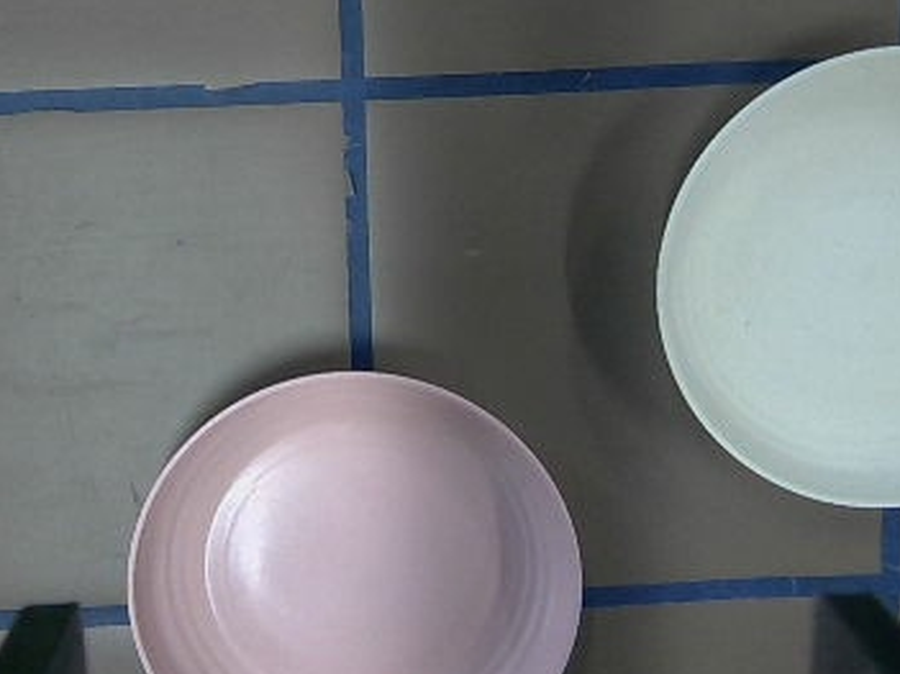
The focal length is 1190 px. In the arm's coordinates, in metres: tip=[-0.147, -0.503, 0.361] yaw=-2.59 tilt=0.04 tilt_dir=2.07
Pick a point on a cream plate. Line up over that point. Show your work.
Cream plate: at (891, 285)
Spot straight below the gripper: (378, 208)
Offset right in the image ≈ 0.226 m
Offset up in the image ≈ -0.035 m
Image right, in the arm's axes = (cos(yaw), sin(yaw)) = (cos(-2.59), sin(-2.59)) = (-0.852, -0.524)
Image up, in the arm's axes = (-sin(yaw), cos(yaw)) = (0.524, -0.852)
Move = offset right * image right + offset up * image up = 0.226 * (-0.852, -0.524) + (-0.035) * (0.524, -0.852) = (-0.211, -0.089) m
Target = tip + move = (-0.147, -0.503) + (-0.211, -0.089) = (-0.358, -0.592) m
Distance to move = sqrt((-0.211)^2 + (-0.089)^2) = 0.229 m
Lined up to begin with (within 0.02 m)? 0.229 >= 0.02, so no
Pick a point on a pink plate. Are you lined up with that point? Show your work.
Pink plate: at (355, 559)
Spot straight below the gripper: (378, 208)
Offset right in the image ≈ -0.012 m
Offset up in the image ≈ -0.164 m
Image right, in the arm's axes = (cos(yaw), sin(yaw)) = (cos(-2.59), sin(-2.59)) = (-0.852, -0.524)
Image up, in the arm's axes = (-sin(yaw), cos(yaw)) = (0.524, -0.852)
Move = offset right * image right + offset up * image up = -0.012 * (-0.852, -0.524) + (-0.164) * (0.524, -0.852) = (-0.076, 0.146) m
Target = tip + move = (-0.147, -0.503) + (-0.076, 0.146) = (-0.223, -0.357) m
Distance to move = sqrt((-0.076)^2 + 0.146^2) = 0.165 m
Lined up (within 0.02 m)? 0.165 >= 0.02, so no
